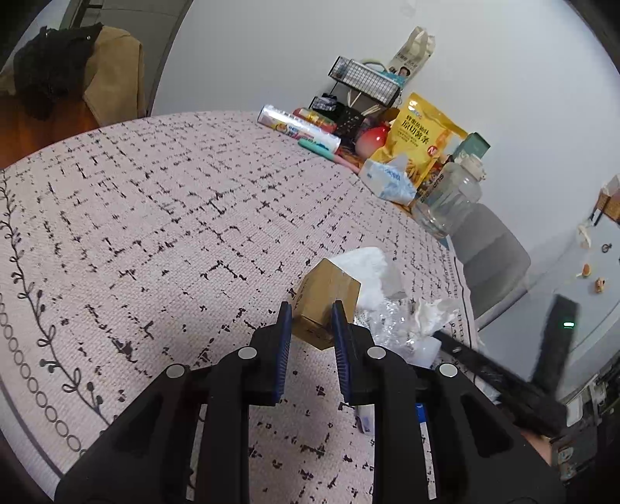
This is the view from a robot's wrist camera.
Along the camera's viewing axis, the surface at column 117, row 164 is 20 centimeters out.
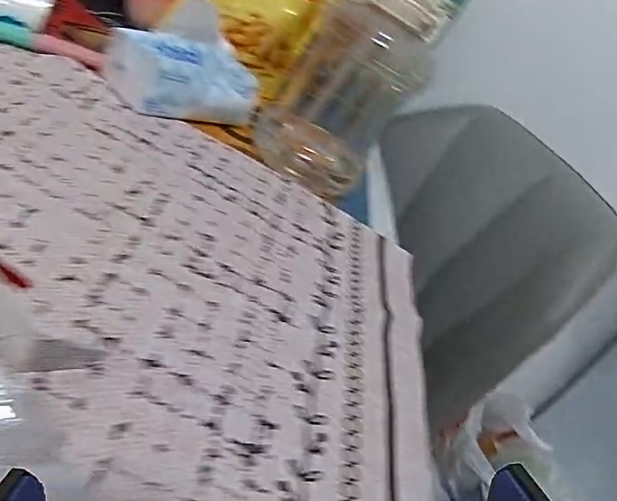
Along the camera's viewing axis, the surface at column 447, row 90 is 94 centimeters out.
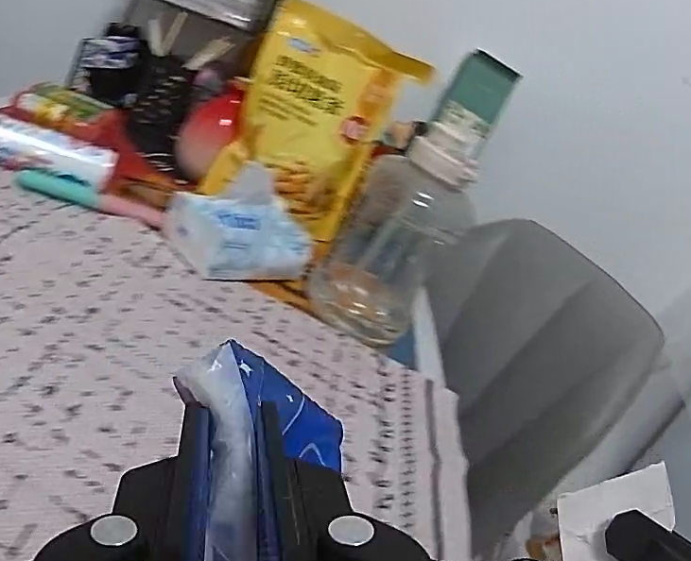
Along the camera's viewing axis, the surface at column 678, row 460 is 107 centimeters out.
